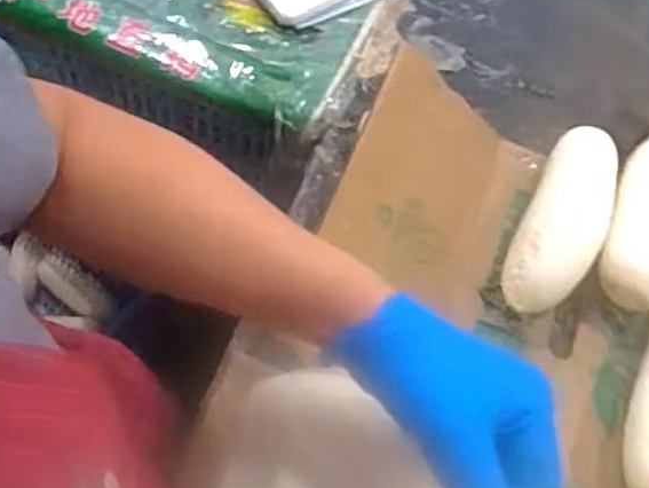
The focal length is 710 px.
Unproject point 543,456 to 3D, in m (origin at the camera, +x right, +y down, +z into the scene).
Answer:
(0.096, 0.093, 0.344)

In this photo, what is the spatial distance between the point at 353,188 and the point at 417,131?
0.250 ft

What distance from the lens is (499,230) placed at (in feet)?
2.152

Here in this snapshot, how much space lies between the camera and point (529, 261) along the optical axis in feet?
1.962

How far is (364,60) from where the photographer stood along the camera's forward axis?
0.721 m

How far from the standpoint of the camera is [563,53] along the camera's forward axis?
75.0cm

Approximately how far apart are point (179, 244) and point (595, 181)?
1.304 feet

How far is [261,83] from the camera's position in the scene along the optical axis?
2.299 ft

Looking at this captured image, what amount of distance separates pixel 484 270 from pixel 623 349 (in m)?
0.125

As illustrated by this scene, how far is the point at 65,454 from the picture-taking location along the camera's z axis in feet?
0.873

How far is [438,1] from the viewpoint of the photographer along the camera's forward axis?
0.765 m

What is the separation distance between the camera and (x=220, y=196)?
375mm

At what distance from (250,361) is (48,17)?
1.360 feet

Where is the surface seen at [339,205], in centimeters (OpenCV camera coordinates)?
(1.0, -3.2, 56.0)

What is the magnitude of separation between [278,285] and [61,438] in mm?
148

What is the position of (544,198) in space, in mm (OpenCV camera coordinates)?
(181, -41, 614)

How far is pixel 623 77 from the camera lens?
2.465 feet
